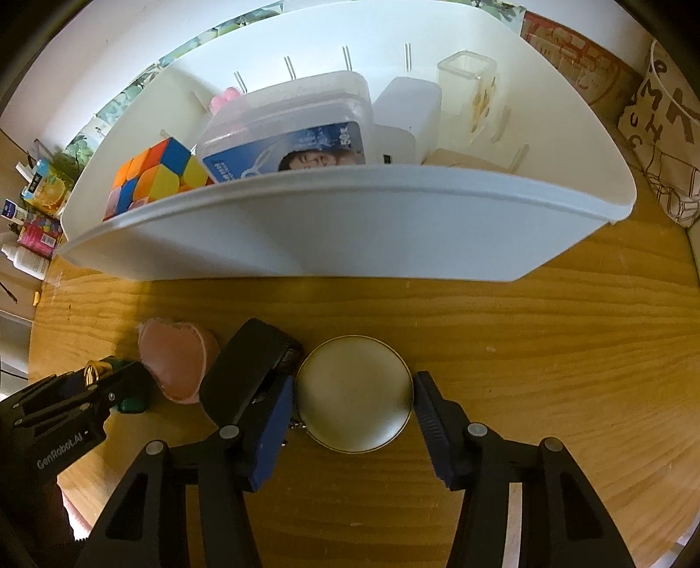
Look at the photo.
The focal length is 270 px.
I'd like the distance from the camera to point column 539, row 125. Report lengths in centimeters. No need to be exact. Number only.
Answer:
9
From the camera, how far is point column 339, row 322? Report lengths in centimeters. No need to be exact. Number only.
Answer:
13
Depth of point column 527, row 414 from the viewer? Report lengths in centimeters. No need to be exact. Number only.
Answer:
11
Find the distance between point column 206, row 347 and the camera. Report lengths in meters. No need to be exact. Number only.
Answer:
0.13
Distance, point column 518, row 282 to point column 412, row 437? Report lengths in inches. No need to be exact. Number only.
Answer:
4
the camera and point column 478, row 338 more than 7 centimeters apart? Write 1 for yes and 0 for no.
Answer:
1
